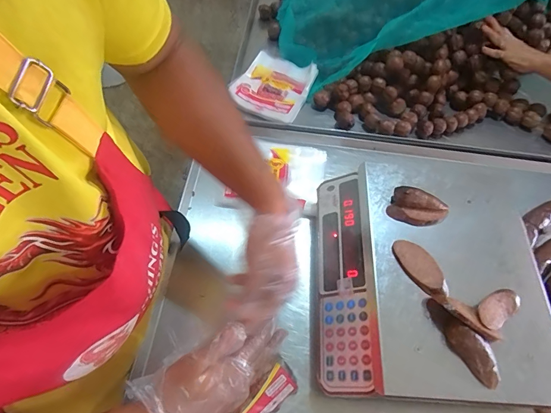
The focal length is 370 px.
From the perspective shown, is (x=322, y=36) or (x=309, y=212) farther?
(x=322, y=36)

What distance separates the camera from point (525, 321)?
514 millimetres

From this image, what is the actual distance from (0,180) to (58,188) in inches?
1.29

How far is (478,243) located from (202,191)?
1.573 feet

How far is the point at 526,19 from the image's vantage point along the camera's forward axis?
2.886ft

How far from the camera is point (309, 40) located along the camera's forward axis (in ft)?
2.864

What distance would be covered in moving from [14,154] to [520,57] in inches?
36.85

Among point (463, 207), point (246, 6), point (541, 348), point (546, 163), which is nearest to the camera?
point (541, 348)

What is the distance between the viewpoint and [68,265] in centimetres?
30.2

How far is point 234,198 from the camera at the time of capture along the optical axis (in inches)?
26.98

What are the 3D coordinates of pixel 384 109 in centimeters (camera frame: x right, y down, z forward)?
(24.0, -21.5, 81.0)

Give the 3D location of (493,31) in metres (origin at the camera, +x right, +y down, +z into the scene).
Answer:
(0.466, -0.375, 0.783)

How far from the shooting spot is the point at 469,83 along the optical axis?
0.832 m

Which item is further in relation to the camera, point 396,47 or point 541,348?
point 396,47

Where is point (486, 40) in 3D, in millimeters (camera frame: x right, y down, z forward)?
(454, -358, 787)

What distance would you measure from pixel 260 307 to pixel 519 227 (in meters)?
0.420

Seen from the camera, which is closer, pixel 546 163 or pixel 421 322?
pixel 421 322

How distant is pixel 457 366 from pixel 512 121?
61.9 cm

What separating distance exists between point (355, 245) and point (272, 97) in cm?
40.0

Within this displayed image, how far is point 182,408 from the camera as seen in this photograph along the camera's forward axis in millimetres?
435

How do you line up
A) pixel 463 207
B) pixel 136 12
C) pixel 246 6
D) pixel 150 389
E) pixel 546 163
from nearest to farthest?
pixel 136 12
pixel 150 389
pixel 463 207
pixel 546 163
pixel 246 6

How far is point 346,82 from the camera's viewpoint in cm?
80.2

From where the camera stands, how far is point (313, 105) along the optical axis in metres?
0.808
